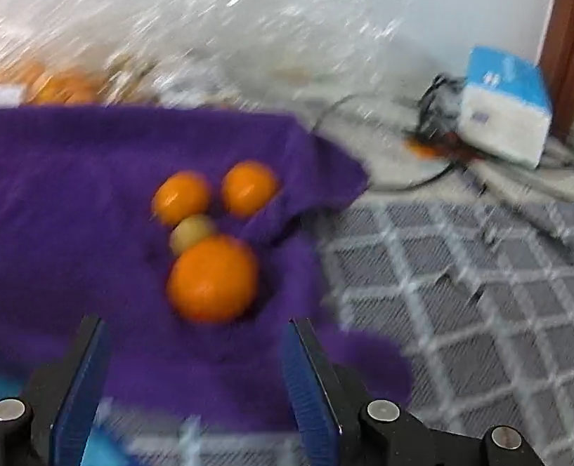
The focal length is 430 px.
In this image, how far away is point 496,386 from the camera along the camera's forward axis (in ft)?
0.663

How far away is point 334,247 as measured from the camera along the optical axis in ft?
0.887

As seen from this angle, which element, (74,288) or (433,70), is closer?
(74,288)

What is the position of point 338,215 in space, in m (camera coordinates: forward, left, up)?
(0.288, -0.035, 0.012)

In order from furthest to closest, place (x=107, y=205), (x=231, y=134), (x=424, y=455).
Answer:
(x=231, y=134), (x=107, y=205), (x=424, y=455)

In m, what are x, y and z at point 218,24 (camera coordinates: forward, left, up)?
(0.346, 0.053, 0.182)

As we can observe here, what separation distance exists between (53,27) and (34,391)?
38.5cm

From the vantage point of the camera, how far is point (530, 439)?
17.8 centimetres

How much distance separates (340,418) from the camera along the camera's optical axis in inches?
3.05

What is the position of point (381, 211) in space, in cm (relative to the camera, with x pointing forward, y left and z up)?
(29.2, -6.5, 1.4)

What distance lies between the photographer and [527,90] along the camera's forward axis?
1.153 feet

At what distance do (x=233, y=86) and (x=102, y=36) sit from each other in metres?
0.143

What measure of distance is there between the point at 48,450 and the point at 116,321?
0.519ft

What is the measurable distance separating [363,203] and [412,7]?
0.910ft

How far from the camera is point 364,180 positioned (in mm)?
311

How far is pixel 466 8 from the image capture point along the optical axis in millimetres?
430

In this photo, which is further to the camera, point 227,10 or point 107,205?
point 227,10

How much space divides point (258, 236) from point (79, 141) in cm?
17.5

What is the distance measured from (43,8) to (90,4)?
1.87 inches

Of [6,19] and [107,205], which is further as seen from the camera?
[6,19]

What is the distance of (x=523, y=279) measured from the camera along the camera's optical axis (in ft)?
0.873

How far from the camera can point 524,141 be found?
351mm

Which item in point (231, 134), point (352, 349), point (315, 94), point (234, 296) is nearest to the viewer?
point (352, 349)
